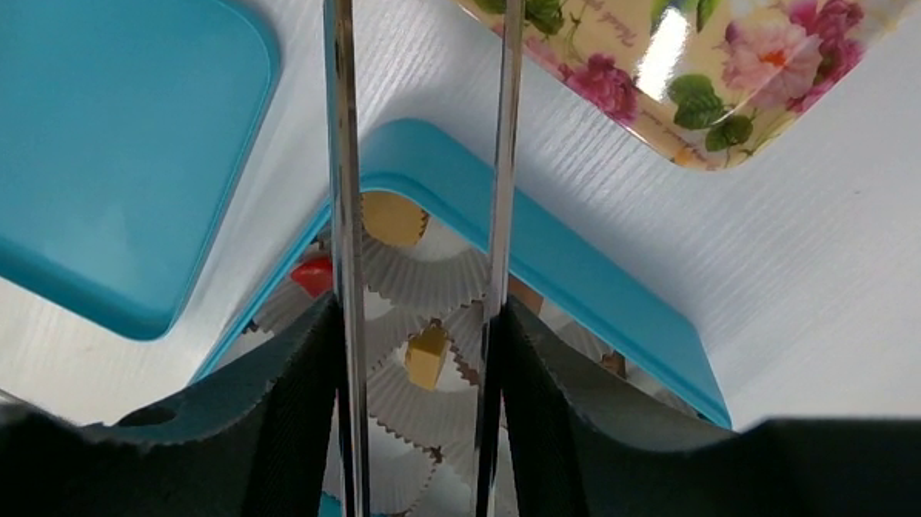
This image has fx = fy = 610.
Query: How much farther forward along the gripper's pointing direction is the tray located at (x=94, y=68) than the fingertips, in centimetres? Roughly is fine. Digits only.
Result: 13
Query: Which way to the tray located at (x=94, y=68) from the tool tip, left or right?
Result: left
